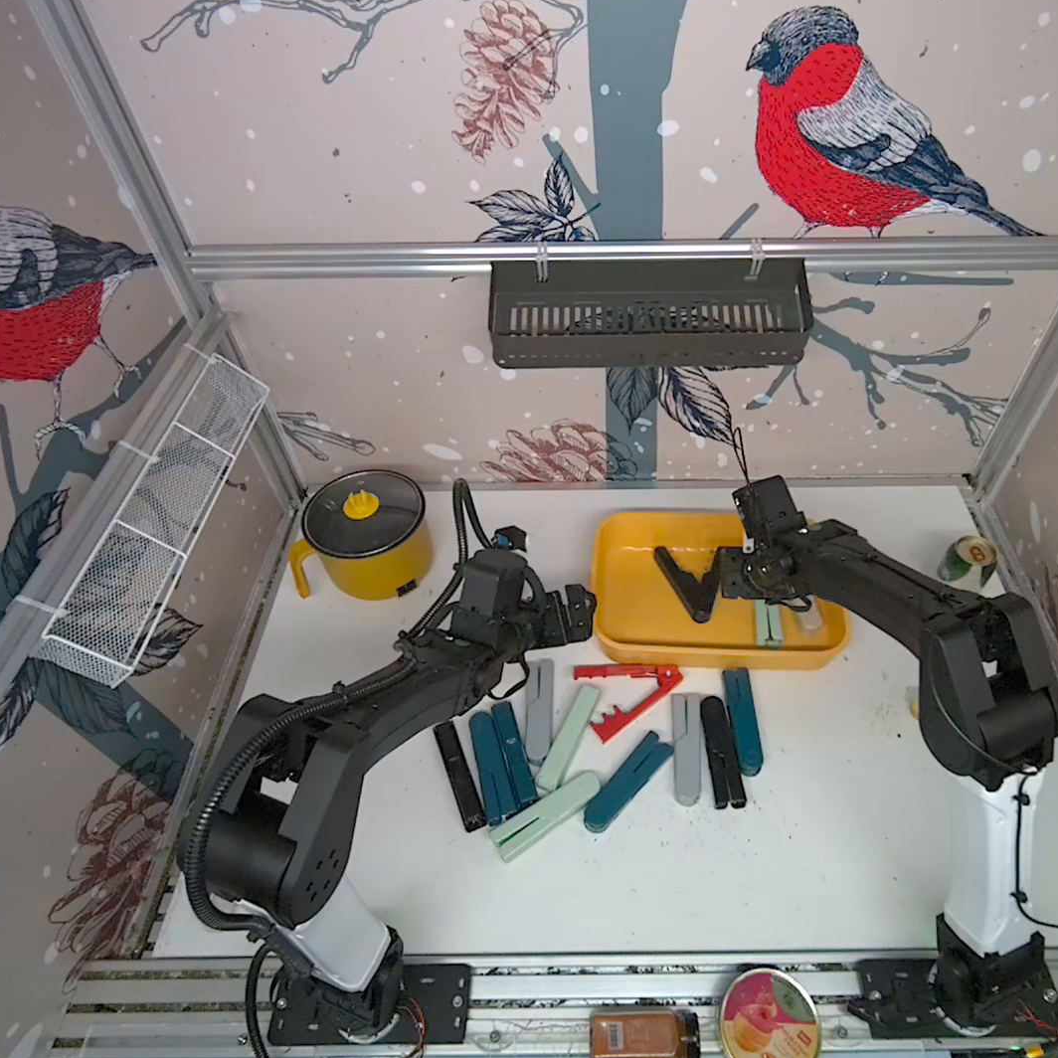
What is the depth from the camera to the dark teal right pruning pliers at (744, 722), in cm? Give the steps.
Real size ~ 14.1 cm
Edge pixels: (734, 669), (753, 775)
Size in pixels = sqrt((753 - 734)**2 + (775 - 669)**2) = 108 px
Focal length ~ 720 px
Distance = focal length * real size / size in pixels = 720 * 14.1 / 108 = 94.0 cm
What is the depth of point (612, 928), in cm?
80.6
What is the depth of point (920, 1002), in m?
0.74
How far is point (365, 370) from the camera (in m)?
1.11
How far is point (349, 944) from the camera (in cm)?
59.9
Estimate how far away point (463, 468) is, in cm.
125.9
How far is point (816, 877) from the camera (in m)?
0.83
